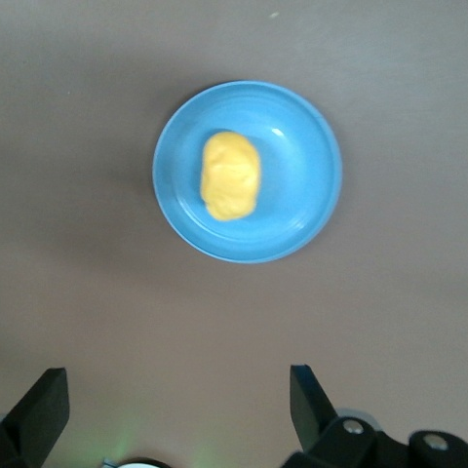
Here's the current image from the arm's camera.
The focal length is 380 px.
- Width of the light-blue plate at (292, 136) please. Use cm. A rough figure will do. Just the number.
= 20
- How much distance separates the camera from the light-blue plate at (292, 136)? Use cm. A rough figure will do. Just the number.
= 39
